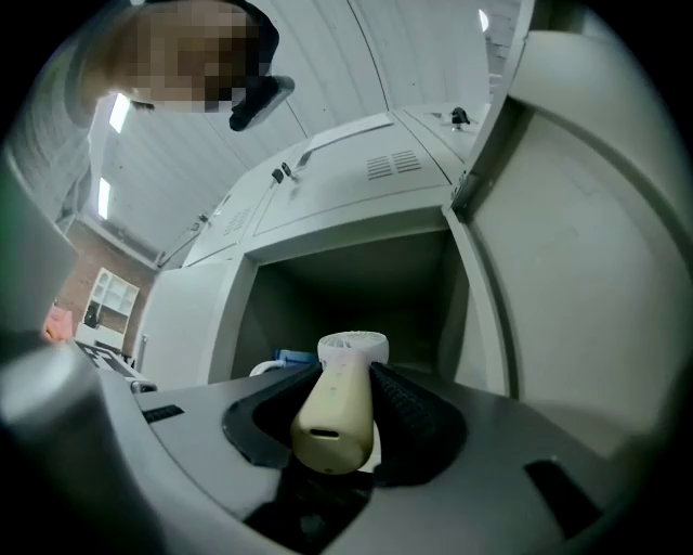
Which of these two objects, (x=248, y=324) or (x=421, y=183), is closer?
(x=421, y=183)

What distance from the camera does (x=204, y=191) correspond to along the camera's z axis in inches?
59.28

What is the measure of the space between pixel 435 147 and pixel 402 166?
63mm

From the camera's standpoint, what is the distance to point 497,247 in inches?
3.13

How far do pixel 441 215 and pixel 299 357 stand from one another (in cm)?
21.1

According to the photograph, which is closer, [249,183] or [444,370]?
[444,370]

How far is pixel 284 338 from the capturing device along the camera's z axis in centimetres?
29.1

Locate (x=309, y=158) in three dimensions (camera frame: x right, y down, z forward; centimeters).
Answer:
(-8.1, -25.9, 29.6)

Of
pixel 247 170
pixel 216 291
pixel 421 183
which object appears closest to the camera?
pixel 421 183

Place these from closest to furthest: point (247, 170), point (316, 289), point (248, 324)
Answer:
point (248, 324) < point (316, 289) < point (247, 170)

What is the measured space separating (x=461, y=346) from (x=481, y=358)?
6.3 cm

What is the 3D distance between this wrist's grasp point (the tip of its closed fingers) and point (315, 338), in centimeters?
30.9

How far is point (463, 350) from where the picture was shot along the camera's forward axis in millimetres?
163

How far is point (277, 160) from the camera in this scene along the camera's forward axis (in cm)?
39.4

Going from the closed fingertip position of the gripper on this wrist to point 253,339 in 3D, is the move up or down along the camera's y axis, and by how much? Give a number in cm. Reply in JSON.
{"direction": "down", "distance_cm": 3.8}

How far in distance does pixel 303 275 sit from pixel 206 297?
0.166 m

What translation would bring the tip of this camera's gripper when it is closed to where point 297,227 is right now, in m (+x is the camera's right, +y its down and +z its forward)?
(-0.051, -0.116, 0.075)

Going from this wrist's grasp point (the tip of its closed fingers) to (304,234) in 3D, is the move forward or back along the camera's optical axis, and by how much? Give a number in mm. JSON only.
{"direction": "forward", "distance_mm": 63}

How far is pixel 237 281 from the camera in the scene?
0.623ft

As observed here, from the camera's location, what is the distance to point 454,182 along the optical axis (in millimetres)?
130

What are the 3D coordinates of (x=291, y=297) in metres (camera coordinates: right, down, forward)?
(-0.114, 0.034, 0.326)

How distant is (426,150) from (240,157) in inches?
75.58

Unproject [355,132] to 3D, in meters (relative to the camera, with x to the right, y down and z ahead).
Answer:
(0.018, -0.324, 0.287)

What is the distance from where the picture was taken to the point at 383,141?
0.225m

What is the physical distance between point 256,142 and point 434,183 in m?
1.825

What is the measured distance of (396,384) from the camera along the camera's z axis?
0.072 m

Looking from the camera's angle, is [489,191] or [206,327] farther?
[206,327]
